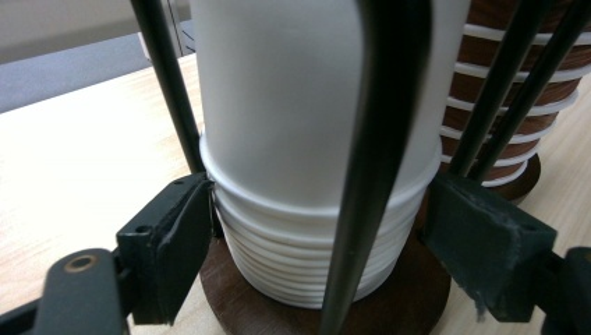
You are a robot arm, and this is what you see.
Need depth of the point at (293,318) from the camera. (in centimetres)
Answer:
10.8 centimetres, roughly.
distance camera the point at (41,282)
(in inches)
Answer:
About 5.2 inches.
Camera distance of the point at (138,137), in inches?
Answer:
That's 8.2 inches.
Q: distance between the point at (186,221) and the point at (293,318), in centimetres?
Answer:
About 6.0 centimetres apart.
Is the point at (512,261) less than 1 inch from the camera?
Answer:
No.
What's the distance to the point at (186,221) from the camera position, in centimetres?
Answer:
Roughly 7.3 centimetres from the viewpoint.
